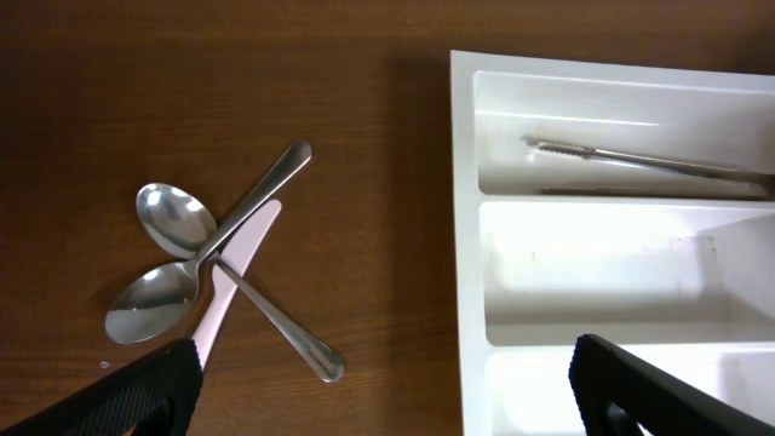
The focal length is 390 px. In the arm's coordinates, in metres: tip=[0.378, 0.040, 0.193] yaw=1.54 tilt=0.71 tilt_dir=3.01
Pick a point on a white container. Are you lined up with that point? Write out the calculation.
White container: pixel (644, 271)
Spot straight below the gripper: (361, 331)
Error right in the image ≈ 0.235 m
Error up in the image ≈ 0.049 m
Image right, in the arm's axes = (cos(yaw), sin(yaw)) = (cos(1.54), sin(1.54)) = (0.031, 1.000)
Image up, in the arm's axes = (-sin(yaw), cos(yaw)) = (-1.000, 0.031)
Move = error right × image right + error up × image up = 0.235 × (0.031, 1.000) + 0.049 × (-1.000, 0.031) = (-0.042, 0.237) m
Goal = tip + move = (0.378, 0.040) + (-0.042, 0.237) = (0.336, 0.277) m
Length of the move = √((-0.042)² + 0.237²) = 0.241 m
Lined up (within 0.02 m)? 0.241 ≥ 0.02, so no
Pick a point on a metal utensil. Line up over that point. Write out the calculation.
Metal utensil: pixel (158, 298)
Spot straight below the gripper: (361, 331)
Error right in the image ≈ -0.142 m
Error up in the image ≈ 0.020 m
Image right, in the arm's axes = (cos(yaw), sin(yaw)) = (cos(1.54), sin(1.54)) = (0.031, 1.000)
Image up, in the arm's axes = (-sin(yaw), cos(yaw)) = (-1.000, 0.031)
Move = error right × image right + error up × image up = -0.142 × (0.031, 1.000) + 0.020 × (-1.000, 0.031) = (-0.024, -0.141) m
Goal = tip + move = (0.378, 0.040) + (-0.024, -0.141) = (0.354, -0.101) m
Length of the move = √((-0.024)² + (-0.141)²) = 0.143 m
Lined up already (within 0.02 m)? 0.143 ≥ 0.02, so no
